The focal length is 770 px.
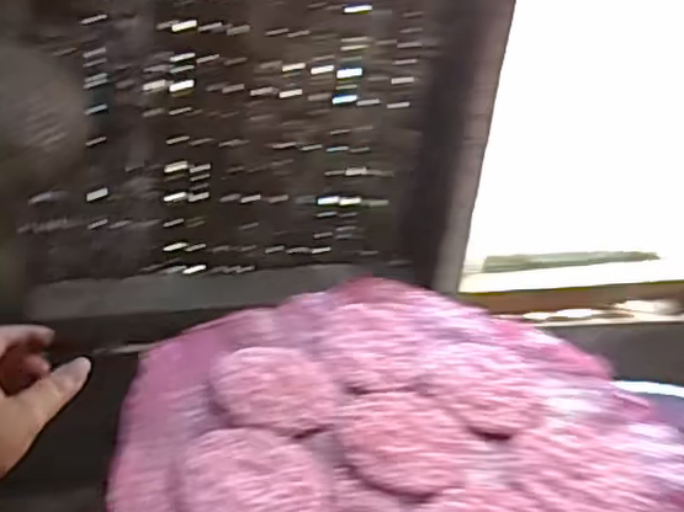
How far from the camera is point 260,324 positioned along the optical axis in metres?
0.557

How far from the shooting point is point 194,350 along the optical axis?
510 millimetres

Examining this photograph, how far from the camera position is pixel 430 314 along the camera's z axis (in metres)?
0.608

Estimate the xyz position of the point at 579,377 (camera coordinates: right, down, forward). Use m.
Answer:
(0.165, 0.084, 0.575)

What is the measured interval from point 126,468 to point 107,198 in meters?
0.522

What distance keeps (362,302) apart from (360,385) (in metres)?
0.094

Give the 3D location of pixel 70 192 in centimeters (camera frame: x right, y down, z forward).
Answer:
(-31.6, -7.4, 85.7)

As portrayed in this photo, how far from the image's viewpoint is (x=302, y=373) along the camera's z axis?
0.524 meters

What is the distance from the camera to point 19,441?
37.1cm

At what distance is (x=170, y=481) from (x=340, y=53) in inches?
22.54

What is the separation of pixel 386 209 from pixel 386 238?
0.137 feet

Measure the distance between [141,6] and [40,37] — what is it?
110 millimetres

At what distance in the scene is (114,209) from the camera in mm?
890

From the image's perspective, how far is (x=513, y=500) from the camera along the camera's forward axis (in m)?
0.469

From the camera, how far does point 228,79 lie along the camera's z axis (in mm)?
849

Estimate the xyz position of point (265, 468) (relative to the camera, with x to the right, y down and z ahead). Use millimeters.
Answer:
(-46, 121, 449)

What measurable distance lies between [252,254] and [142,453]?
55.9cm

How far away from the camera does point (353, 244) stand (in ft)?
3.301
